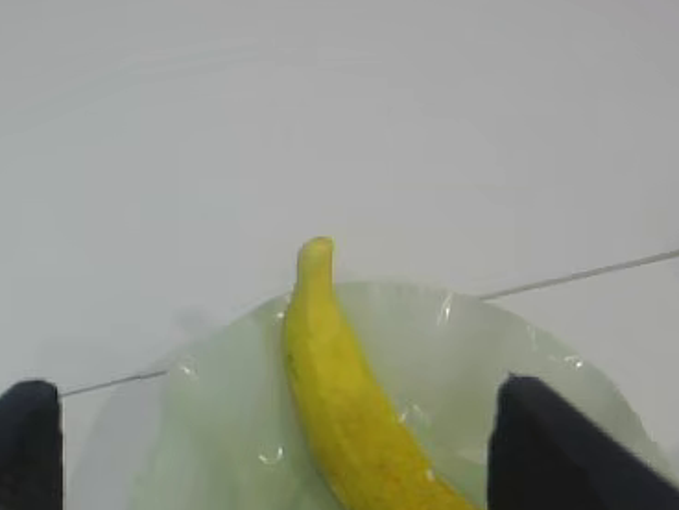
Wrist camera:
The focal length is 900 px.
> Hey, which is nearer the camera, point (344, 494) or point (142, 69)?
Point (344, 494).
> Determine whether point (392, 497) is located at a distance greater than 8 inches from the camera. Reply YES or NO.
YES.
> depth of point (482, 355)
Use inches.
17.4 inches.
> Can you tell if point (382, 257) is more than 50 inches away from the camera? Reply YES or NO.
NO.
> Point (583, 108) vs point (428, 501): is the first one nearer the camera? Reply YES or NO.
NO.
